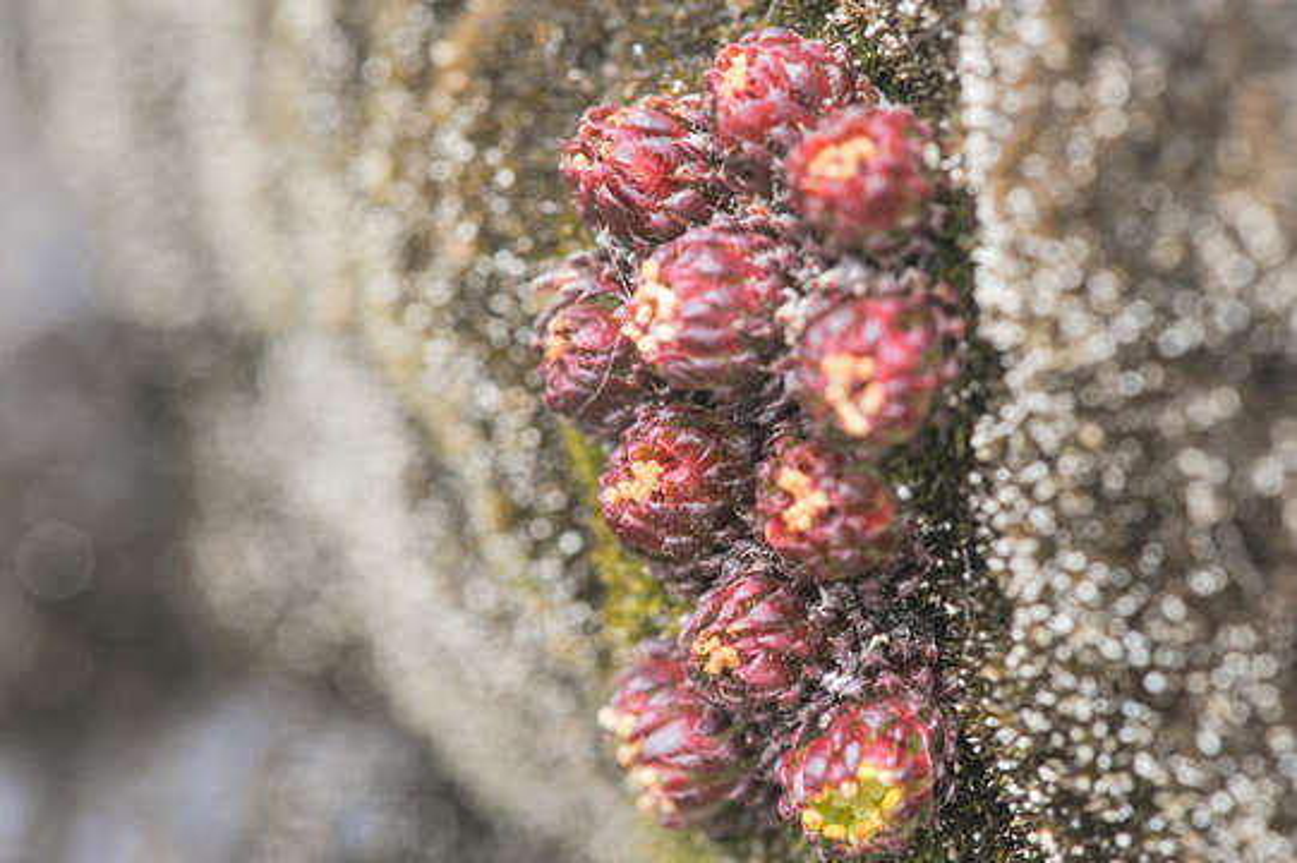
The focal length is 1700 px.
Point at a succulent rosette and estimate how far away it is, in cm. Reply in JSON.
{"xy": [674, 741], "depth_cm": 10.8}
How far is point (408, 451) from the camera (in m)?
0.14
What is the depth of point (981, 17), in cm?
9.5
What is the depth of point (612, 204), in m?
0.10
